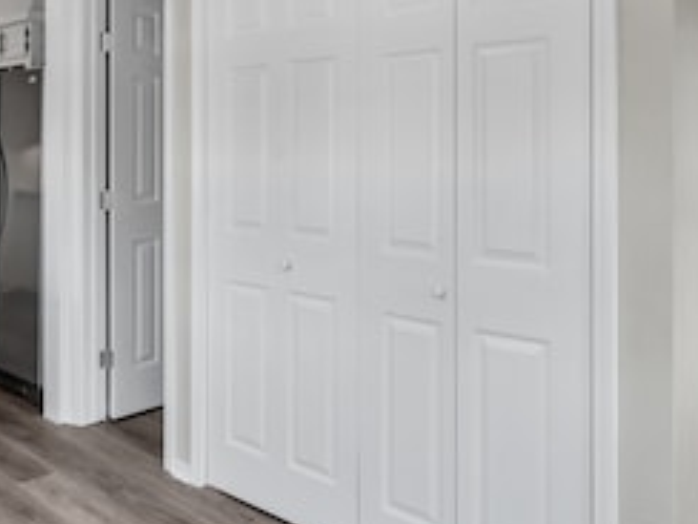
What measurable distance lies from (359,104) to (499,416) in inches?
41.1

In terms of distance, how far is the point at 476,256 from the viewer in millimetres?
2488

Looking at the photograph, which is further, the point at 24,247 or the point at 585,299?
the point at 24,247

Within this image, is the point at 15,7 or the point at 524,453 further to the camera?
the point at 15,7

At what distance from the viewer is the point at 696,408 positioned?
2282 millimetres

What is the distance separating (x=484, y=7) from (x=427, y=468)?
54.3 inches

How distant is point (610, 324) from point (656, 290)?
0.48 ft

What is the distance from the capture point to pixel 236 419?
10.9 ft

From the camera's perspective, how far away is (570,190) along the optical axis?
2.28 m

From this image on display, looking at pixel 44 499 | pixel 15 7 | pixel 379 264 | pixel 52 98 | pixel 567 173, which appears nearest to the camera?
pixel 567 173

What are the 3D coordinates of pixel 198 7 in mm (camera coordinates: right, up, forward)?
(-590, 997, 3220)

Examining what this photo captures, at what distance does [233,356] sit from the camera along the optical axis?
3.30 metres

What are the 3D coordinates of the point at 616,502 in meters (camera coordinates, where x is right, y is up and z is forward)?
(0.67, -0.60, 2.27)

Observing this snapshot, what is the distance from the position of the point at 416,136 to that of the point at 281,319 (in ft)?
2.92

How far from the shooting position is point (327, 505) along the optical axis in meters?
3.00

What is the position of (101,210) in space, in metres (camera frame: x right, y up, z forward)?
(-1.19, 0.25, 4.00)

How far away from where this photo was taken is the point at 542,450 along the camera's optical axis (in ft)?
7.95

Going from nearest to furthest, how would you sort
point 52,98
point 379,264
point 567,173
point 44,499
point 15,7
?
point 567,173 < point 379,264 < point 44,499 < point 52,98 < point 15,7

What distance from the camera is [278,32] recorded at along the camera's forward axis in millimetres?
2950

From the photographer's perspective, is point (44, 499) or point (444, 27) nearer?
point (444, 27)

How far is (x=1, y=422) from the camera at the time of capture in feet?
13.6

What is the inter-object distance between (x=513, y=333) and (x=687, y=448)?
507 millimetres

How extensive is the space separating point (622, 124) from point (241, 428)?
1.84 m
